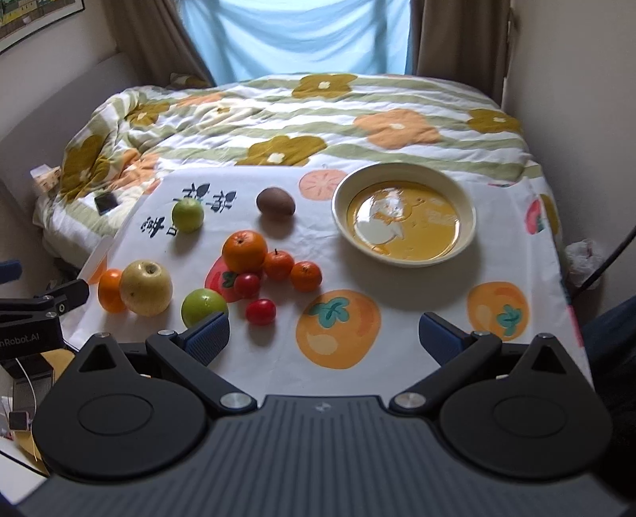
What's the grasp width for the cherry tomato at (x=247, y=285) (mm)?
33 millimetres
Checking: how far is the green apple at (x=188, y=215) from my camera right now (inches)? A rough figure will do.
16 inches
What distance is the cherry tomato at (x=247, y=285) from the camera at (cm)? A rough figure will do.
34 centimetres
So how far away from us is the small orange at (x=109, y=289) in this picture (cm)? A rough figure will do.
32 centimetres
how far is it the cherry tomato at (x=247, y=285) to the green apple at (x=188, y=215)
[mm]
162 millimetres
